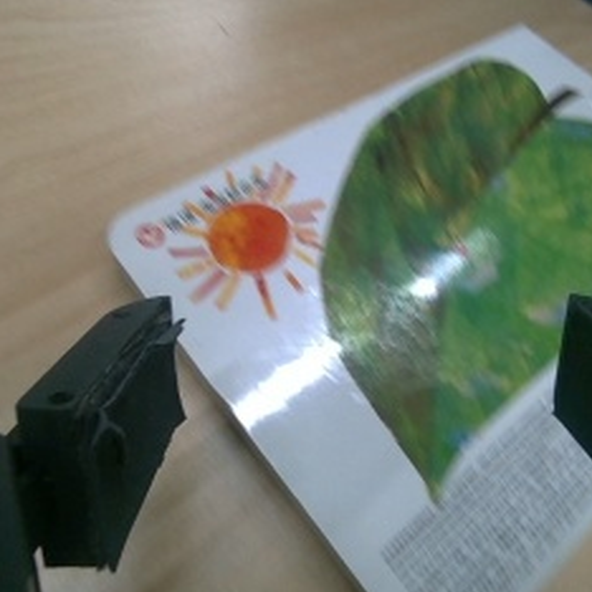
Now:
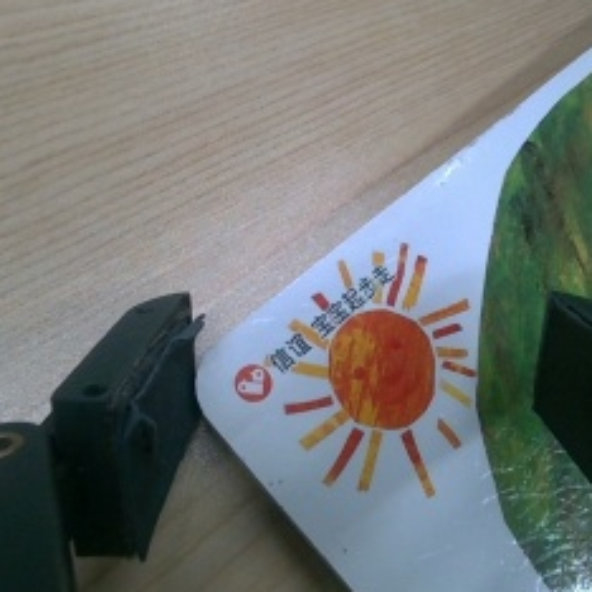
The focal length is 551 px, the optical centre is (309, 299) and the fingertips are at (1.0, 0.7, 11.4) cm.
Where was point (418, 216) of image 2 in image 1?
[292, 147]
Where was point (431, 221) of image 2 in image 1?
[301, 151]
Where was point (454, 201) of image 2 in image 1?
[321, 141]
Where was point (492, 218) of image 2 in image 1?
[350, 154]
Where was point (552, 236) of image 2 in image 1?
[400, 169]
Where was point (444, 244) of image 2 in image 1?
[309, 166]
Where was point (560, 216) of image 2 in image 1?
[409, 157]
